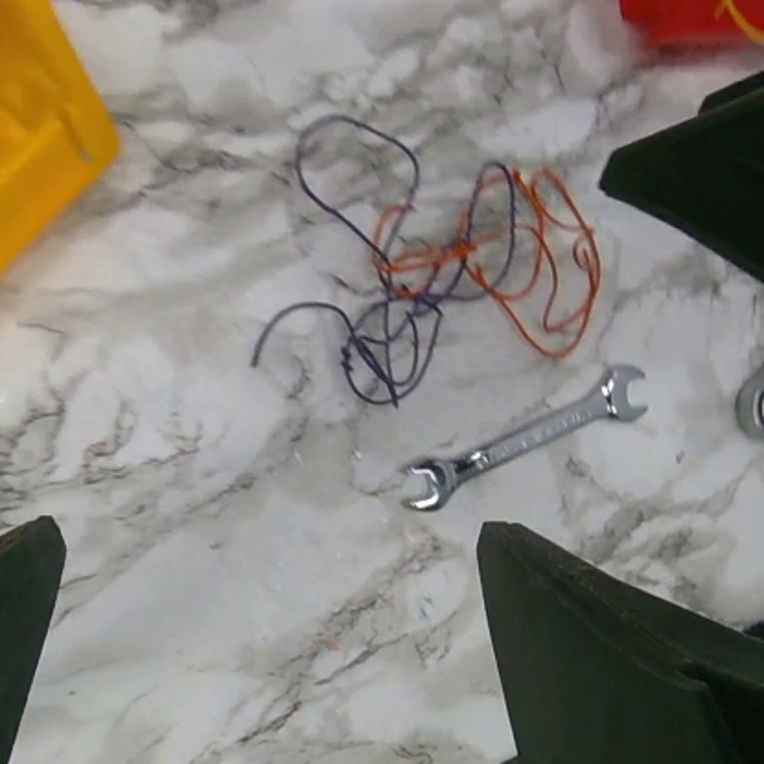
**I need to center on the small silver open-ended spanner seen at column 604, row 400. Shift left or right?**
Right, judging by the image.

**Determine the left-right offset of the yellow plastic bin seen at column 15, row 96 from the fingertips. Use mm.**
I'd say 99 mm left.

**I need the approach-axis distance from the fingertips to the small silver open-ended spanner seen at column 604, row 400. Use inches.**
About 6.8 in along the axis.

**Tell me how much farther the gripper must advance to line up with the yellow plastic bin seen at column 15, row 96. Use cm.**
About 18.4 cm along the axis.

